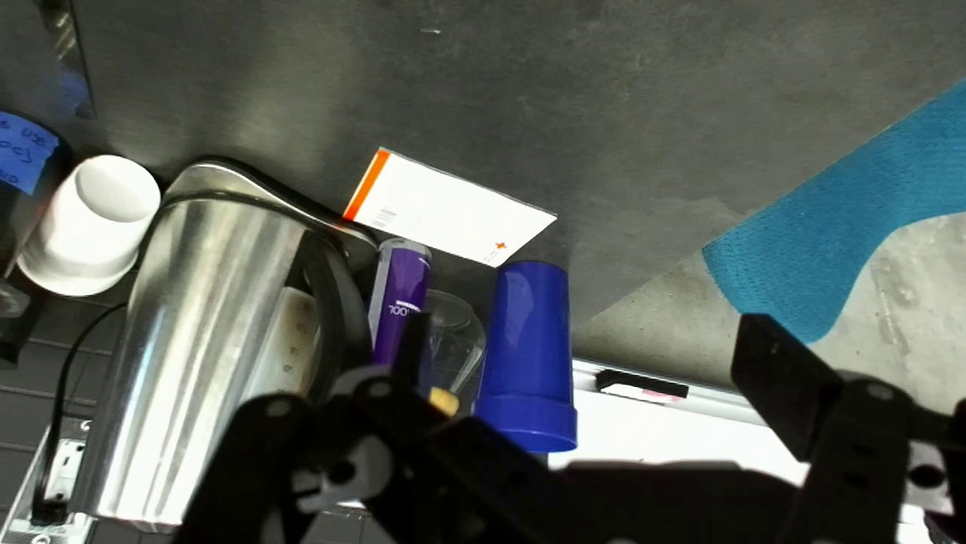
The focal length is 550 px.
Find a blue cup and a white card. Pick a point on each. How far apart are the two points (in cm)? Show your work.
Blue cup: at (528, 340), depth ≈ 44.8 cm
White card: at (453, 207), depth ≈ 42.0 cm
Gap in the image plane ≈ 12.0 cm
Depth gap = 44.8 - 42.0 = 2.8 cm
Straight-line distance = √(gap in the image plane² + depth gap²) = √(12.0² + 2.8²) = 12.3 cm
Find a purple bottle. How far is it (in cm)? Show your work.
Position in the image: (402, 295)
Edges: (371, 298), (422, 307)
Span in pixels = √((422 - 371)² + (307 - 298)²) = 52 px
Real span ≈ 4.2 cm
Distance = focal length × real span / span in pixels = 550 × 4.2 / 52 = 44.4 cm
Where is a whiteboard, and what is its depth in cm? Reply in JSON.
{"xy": [641, 432], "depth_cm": 83.0}
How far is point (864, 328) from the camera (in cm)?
113.0
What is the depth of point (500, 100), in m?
0.32
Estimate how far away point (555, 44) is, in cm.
28.3
